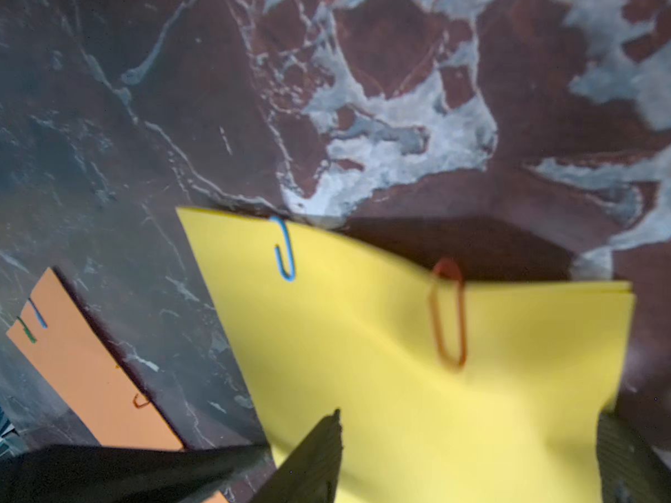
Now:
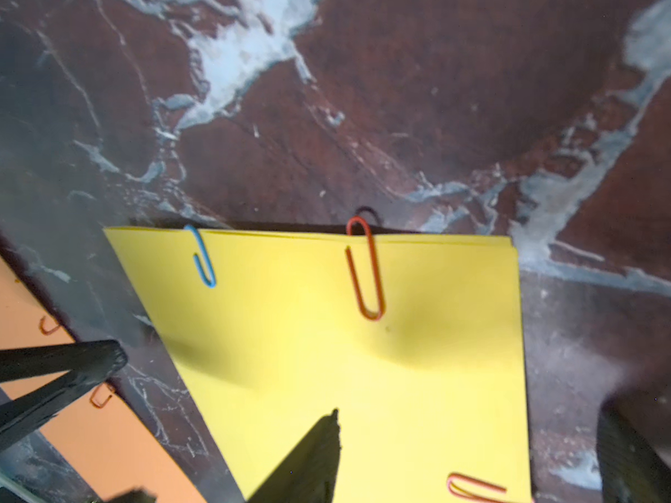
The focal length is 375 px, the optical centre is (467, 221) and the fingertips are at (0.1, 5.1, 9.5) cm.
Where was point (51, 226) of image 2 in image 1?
[145, 330]
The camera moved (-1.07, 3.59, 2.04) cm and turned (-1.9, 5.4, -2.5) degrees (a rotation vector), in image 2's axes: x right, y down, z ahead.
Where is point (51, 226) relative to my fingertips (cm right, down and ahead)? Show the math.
In image 1: (145, 330)
Lens distortion: small, but non-square pixels can throw off triangulation
Depth by eye ≈ 15.4 cm
Right of the camera = (x - centre x) · depth / focal length = (51 - 467) · 15.4 / 375 = -17.1 cm
Down from the camera = (y - centre y) · depth / focal length = (226 - 221) · 15.4 / 375 = 0.2 cm
Offset = (right, down, depth) - fingertips = (-17.1, 0.2, 15.4) - (0.1, 5.1, 9.5) = (-17.2, -4.9, 5.9) cm
Between the fingers? no
